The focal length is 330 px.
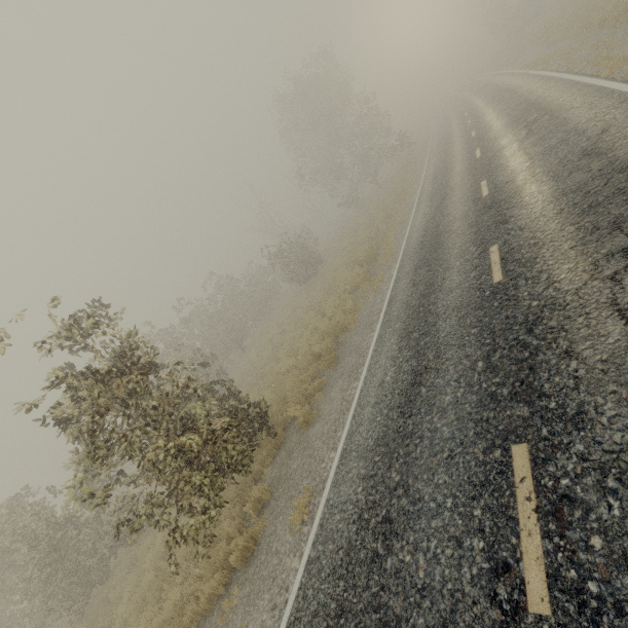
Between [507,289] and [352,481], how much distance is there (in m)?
4.32

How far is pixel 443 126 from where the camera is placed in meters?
31.2

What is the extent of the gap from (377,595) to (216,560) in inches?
180

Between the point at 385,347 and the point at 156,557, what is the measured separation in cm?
921

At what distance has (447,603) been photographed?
3200 millimetres

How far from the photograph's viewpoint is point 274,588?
563cm

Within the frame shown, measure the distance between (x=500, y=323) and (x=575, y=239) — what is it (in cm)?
185

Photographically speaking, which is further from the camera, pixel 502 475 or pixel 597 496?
pixel 502 475

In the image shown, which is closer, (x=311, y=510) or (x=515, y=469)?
(x=515, y=469)

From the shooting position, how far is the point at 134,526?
5.69m

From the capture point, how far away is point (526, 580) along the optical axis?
2.85m

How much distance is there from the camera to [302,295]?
2376 centimetres

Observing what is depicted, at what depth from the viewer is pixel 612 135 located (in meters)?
6.86

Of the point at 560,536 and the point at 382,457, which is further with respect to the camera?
the point at 382,457

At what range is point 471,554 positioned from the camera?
333cm

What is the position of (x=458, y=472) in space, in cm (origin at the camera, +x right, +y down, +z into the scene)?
(178, 194, 408)

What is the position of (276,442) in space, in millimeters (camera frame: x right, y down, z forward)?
(-1074, 3730, 9656)

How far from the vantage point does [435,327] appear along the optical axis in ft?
22.6

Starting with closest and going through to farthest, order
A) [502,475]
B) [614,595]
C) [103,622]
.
[614,595], [502,475], [103,622]

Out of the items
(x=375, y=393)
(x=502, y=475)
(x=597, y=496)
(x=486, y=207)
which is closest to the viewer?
(x=597, y=496)

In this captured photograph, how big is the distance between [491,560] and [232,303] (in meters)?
29.1

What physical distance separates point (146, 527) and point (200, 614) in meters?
8.27
